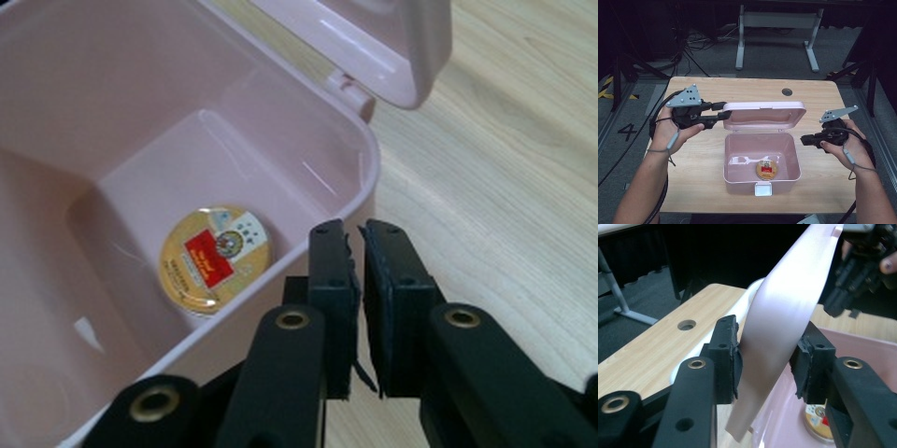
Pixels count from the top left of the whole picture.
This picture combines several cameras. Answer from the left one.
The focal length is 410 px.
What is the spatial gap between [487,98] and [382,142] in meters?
0.085

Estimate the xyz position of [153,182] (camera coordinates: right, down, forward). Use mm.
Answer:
(-106, -31, 305)

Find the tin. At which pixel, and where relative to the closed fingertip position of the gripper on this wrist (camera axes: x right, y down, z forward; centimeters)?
(213,256), offset (-6.6, 1.3, 13.8)

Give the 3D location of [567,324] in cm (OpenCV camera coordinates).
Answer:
(15.0, 5.6, 21.7)

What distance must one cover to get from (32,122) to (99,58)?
0.060m

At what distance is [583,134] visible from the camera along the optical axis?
0.263 meters

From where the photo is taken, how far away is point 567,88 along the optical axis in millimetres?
281

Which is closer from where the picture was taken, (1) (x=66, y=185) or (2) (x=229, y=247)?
(2) (x=229, y=247)

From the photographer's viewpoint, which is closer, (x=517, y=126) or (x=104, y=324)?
(x=104, y=324)

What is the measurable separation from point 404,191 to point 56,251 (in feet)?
0.744

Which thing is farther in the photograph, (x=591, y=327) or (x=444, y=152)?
(x=444, y=152)

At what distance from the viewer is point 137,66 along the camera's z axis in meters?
0.285

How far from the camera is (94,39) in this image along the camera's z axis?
0.261m

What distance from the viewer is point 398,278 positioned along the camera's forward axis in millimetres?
75

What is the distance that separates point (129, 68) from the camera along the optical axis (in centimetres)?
28.3

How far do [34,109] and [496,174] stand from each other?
0.303 m

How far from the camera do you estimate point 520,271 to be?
9.24 inches

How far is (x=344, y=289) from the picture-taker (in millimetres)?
74
